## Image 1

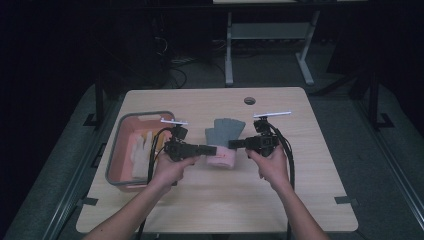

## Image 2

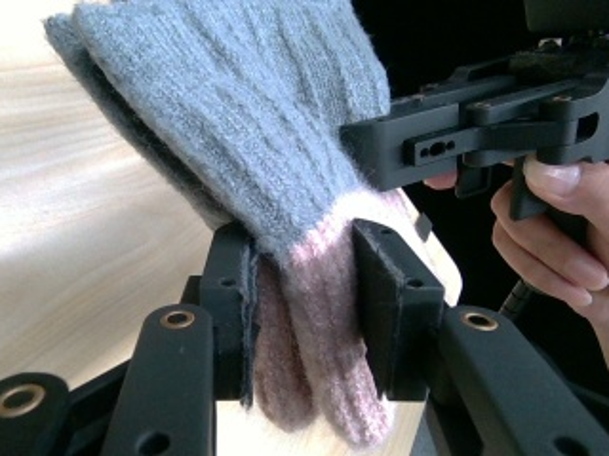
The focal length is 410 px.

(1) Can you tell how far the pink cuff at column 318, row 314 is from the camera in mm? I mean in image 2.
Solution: 91 mm
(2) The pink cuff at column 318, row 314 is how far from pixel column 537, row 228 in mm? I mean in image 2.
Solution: 146 mm
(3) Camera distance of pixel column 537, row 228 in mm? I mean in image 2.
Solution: 194 mm
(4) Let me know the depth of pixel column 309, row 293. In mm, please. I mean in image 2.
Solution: 91 mm
